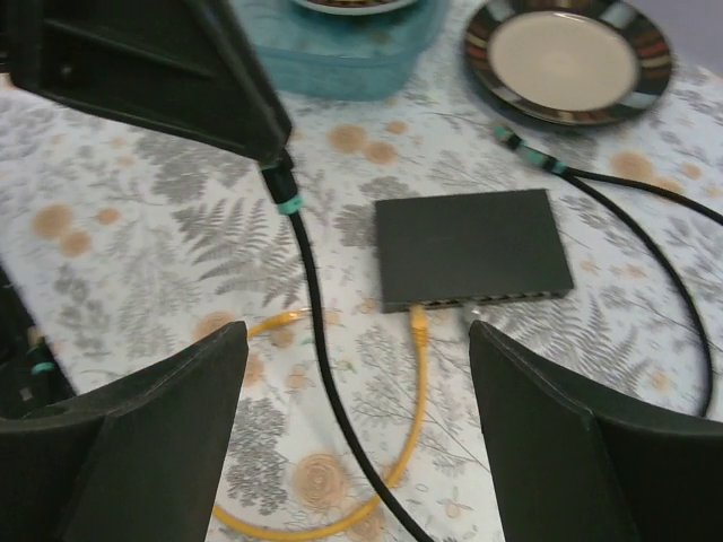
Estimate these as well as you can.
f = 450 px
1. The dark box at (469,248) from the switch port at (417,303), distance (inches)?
2.6
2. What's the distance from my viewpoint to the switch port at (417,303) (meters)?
0.361
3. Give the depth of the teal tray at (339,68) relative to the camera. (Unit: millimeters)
422
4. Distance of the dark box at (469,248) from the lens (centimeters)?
37.6
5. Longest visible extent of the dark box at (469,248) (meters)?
0.157
